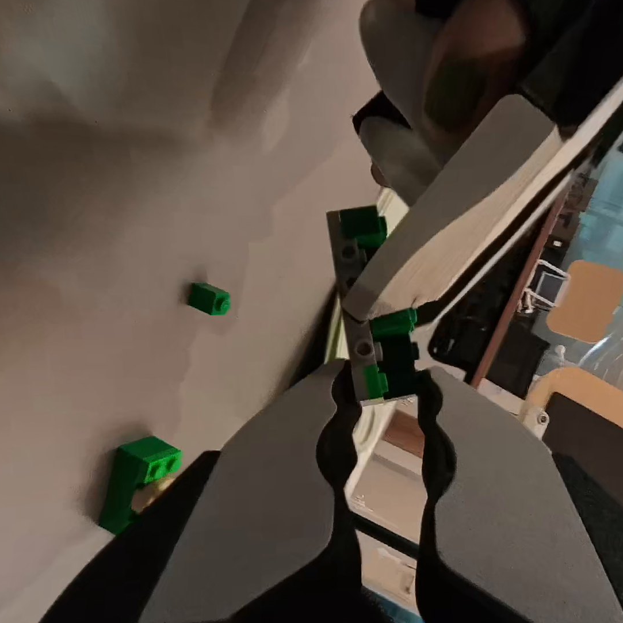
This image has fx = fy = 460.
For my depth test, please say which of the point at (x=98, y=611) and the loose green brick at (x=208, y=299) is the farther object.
It's the loose green brick at (x=208, y=299).
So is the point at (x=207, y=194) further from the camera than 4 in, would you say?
Yes.
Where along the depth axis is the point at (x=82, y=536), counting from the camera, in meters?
0.160 m or so.
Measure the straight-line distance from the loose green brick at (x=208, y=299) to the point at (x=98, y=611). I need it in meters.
I'd say 0.112 m.
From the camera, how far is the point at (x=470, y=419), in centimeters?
Estimated at 9.6 cm.
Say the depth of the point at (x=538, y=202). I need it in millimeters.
Around 137 mm.
